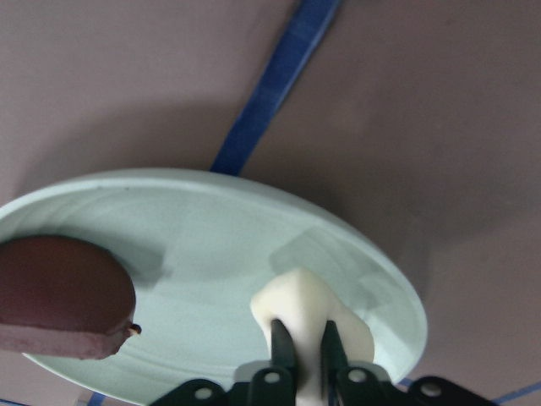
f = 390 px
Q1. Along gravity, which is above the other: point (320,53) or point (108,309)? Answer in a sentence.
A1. It's point (108,309).

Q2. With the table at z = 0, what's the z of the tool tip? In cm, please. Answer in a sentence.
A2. I'd estimate 3.3 centimeters.

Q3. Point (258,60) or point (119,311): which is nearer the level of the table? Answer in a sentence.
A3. It's point (258,60).

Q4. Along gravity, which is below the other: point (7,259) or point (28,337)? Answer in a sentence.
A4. Point (7,259) is lower.

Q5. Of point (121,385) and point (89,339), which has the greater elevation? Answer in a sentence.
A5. It's point (89,339).

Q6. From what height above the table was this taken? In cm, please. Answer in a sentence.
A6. The camera is at 11.0 centimeters.

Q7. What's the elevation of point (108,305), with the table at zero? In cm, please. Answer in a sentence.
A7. Its height is 3.2 centimeters.

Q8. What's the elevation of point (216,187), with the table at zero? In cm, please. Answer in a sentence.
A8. Its height is 2.7 centimeters.

